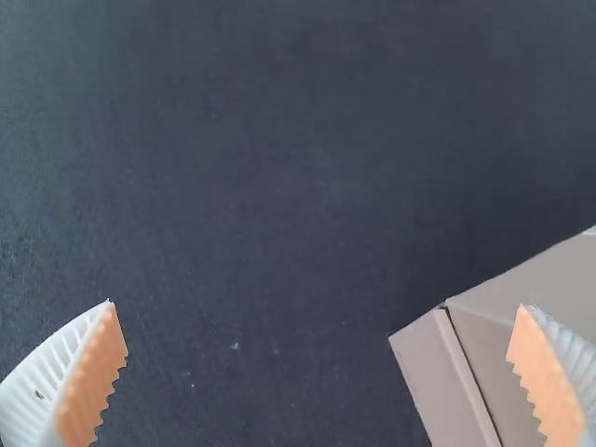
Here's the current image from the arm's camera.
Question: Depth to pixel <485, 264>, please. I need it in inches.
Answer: I'd say 13.2 in.

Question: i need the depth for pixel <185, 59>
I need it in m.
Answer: 0.363 m, roughly.

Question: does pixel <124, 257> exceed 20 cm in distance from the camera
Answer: yes

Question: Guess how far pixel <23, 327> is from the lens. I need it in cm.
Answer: Around 27.8 cm.

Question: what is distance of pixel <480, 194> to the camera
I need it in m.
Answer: Looks like 0.354 m.

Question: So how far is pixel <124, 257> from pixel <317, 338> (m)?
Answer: About 0.131 m, straight-line.

